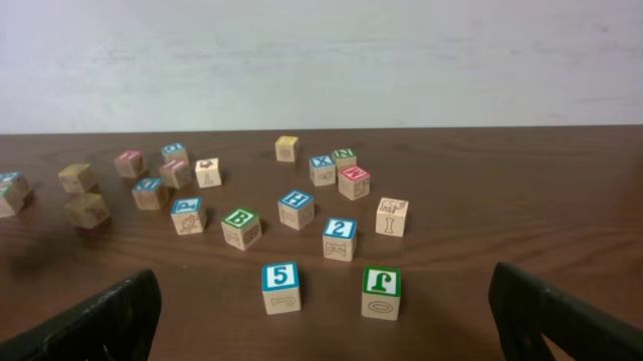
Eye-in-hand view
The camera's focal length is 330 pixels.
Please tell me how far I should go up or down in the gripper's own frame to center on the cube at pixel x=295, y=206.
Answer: down by 10.6 centimeters
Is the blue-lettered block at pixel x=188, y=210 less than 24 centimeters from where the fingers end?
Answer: no
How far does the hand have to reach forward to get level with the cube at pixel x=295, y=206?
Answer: 24.2 centimeters
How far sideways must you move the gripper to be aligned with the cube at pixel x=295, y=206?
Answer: left by 2.6 centimeters
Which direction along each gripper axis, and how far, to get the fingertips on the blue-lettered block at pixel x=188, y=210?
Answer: left by 14.6 centimeters, down by 11.0 centimeters, forward by 24.1 centimeters
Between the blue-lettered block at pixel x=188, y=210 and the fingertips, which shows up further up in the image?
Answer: the blue-lettered block at pixel x=188, y=210
